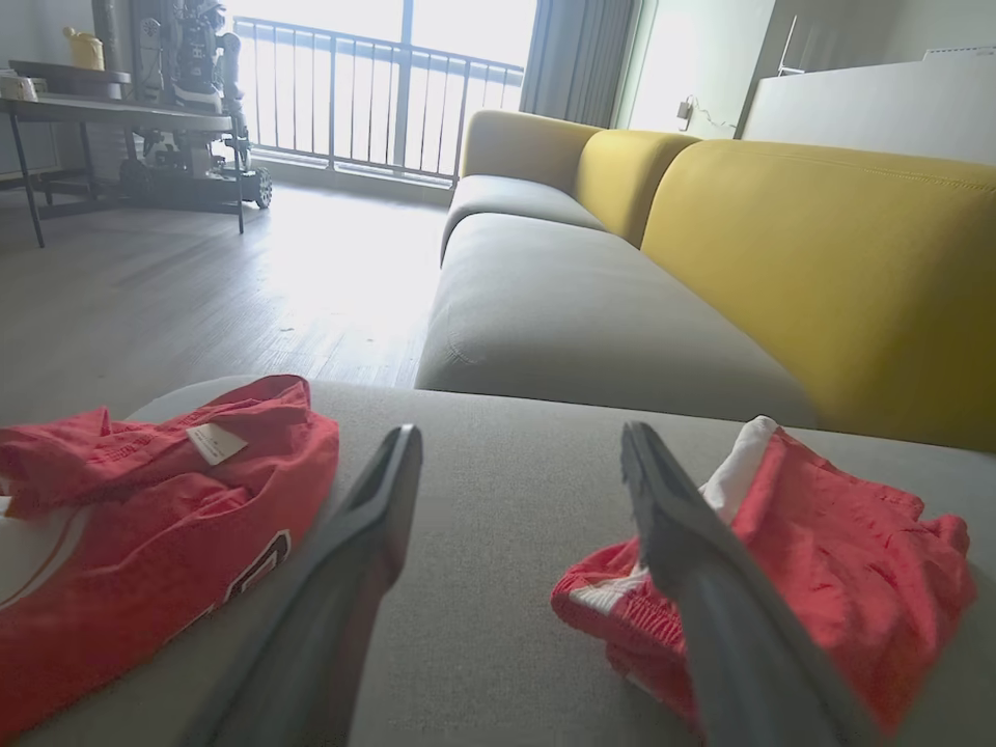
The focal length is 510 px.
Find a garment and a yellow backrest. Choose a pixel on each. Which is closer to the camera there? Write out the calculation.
Garment: pixel (118, 535), depth ≈ 23.7 cm
Yellow backrest: pixel (925, 276), depth ≈ 61.2 cm
Comparison: 23.7 < 61.2
Closer to the camera: garment
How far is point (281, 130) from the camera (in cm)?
311.1
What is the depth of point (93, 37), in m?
2.016
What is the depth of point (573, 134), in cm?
234.9
